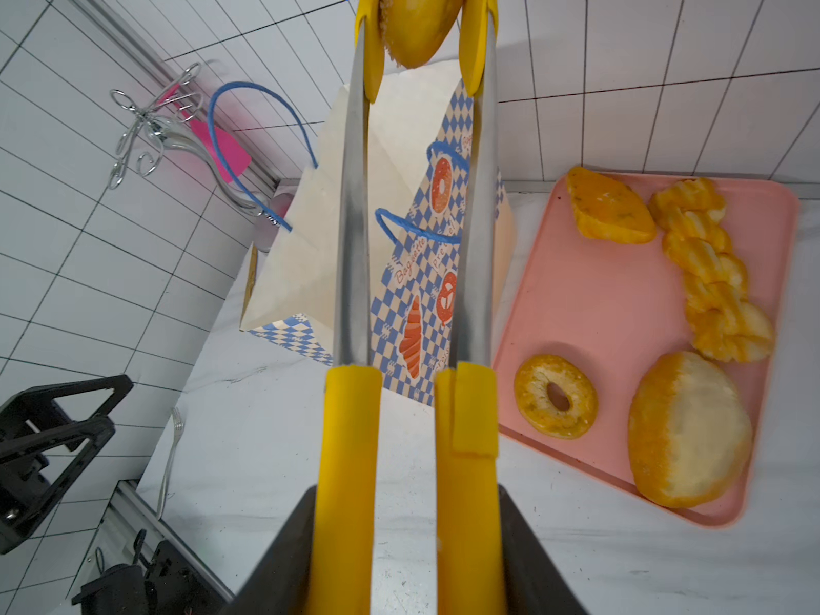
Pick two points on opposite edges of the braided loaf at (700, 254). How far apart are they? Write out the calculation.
Real size ≈ 21.6 cm
Endpoints: (674, 184), (742, 361)
Size in pixels = sqrt((742 - 674)^2 + (361 - 184)^2) = 190 px
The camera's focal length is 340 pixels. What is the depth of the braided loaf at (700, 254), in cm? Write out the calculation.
Distance = focal length * real size / size in pixels = 340 * 21.6 / 190 = 38.7 cm
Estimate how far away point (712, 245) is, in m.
0.404
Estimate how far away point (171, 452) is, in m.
0.702
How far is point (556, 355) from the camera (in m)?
0.425
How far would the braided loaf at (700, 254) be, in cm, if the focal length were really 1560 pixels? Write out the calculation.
Distance = focal length * real size / size in pixels = 1560 * 21.6 / 190 = 177.3 cm
